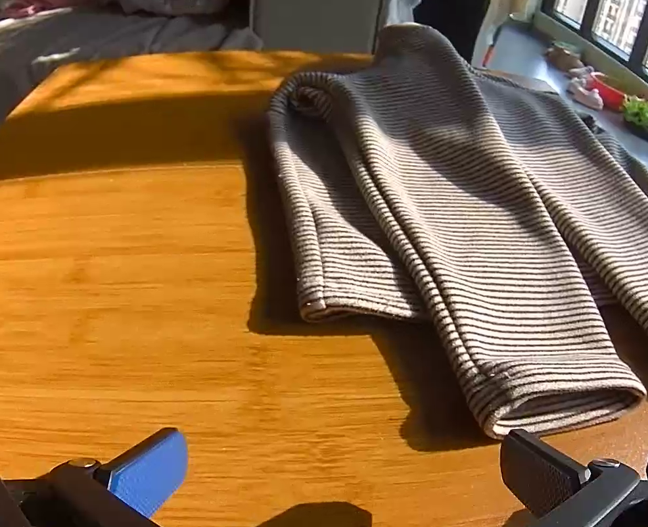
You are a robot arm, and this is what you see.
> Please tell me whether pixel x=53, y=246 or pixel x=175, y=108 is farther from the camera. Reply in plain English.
Given pixel x=53, y=246 and pixel x=175, y=108, the farther one from the lens is pixel x=175, y=108.
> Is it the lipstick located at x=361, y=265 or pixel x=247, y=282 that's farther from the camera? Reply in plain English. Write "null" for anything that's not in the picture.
null
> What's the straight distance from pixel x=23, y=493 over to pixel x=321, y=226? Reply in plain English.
Straight-line distance, pixel x=23, y=493 to pixel x=321, y=226: 19.3 centimeters.
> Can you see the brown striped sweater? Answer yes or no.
yes
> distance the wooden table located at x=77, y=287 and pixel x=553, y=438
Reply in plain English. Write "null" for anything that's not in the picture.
The distance of the wooden table located at x=77, y=287 from pixel x=553, y=438 is about 23.2 centimeters.
